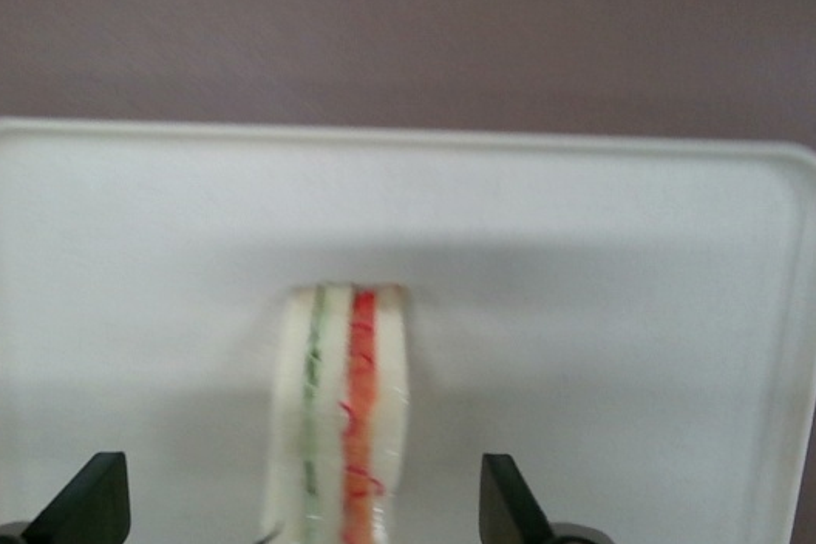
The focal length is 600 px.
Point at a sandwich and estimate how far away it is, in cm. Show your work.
Pixel: (342, 464)
Endpoints: (267, 458), (403, 459)
Size in pixels = sqrt((403 - 267)**2 + (459 - 458)**2) = 136 px
True size ~ 5.3 cm
Distance from the camera = focal length * true size / size in pixels = 600 * 5.3 / 136 = 23.4 cm
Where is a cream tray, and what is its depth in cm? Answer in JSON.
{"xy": [118, 295], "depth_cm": 26.5}
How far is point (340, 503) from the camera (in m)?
0.221
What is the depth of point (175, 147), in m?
0.254
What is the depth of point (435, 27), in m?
0.247
